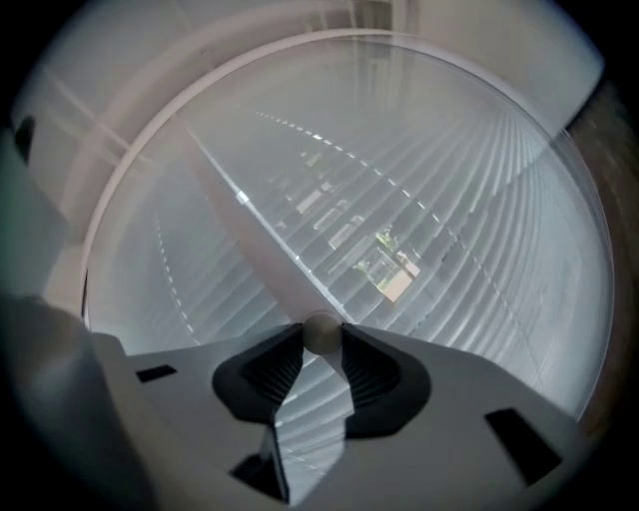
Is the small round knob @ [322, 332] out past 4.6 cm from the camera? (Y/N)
Y

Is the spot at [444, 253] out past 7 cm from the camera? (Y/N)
Y

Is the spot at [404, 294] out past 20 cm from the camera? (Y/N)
N

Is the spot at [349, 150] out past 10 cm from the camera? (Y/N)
Y

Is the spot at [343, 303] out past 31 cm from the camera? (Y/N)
N

